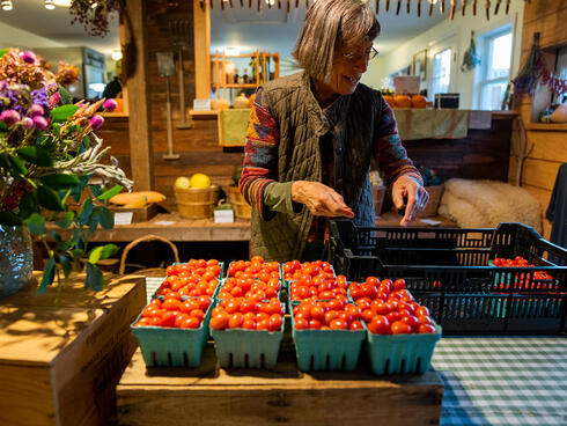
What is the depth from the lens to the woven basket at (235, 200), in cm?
351.0
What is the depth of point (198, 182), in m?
3.56
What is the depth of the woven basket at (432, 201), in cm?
362.5
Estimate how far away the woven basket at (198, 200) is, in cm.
353.3
